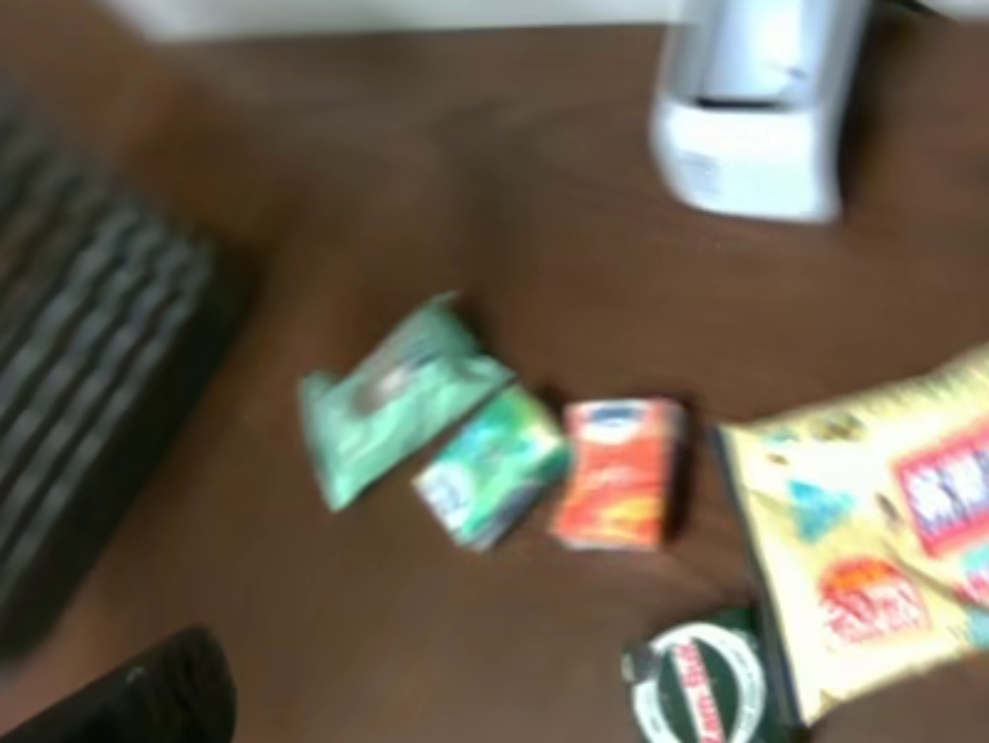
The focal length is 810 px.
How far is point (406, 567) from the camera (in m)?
0.45
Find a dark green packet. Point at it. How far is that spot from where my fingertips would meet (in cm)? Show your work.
Where the fingertips would meet: pixel (612, 673), depth ≈ 9.5 cm
Dark green packet: pixel (716, 731), depth ≈ 31.9 cm
Forward = object depth − fingertip depth = 31.9 − 9.5 = 22.4 cm
Right of the fingertips ≈ 4.1 cm
Down from the fingertips ≈ 10.6 cm
Straight-line distance = √(forward² + right² + down²) = √(22.4² + 4.1² + 10.6²) = 25.1 cm
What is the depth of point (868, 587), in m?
0.31
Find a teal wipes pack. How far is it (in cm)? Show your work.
Location: (376, 413)
Edges: (310, 453), (466, 333)
Size in the image = √((466 − 310)² + (453 − 333)²) = 197 px
Physical size ≈ 11.9 cm
Depth = focal length × physical size ÷ size in the image = 810 × 11.9 ÷ 197 = 48.9 cm
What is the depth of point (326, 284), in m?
0.58
